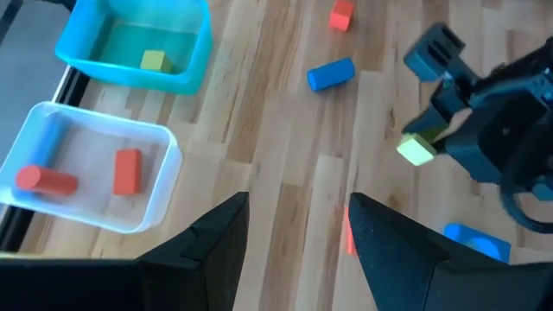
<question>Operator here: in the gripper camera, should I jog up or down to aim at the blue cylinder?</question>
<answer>up</answer>
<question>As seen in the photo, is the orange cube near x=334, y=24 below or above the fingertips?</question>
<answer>above</answer>
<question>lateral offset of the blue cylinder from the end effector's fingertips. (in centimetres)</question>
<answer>7 centimeters right</answer>
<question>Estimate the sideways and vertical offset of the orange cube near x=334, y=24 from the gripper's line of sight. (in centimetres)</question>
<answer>8 centimeters right; 10 centimeters up</answer>
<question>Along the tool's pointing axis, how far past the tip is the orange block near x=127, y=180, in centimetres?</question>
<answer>approx. 23 centimeters</answer>
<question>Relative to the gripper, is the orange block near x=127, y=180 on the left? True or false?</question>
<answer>true</answer>
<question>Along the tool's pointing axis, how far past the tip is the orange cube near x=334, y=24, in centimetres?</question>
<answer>approx. 38 centimeters</answer>
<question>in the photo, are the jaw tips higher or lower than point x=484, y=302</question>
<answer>higher</answer>
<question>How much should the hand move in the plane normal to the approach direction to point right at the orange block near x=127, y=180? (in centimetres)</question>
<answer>21 centimeters left; 10 centimeters down</answer>
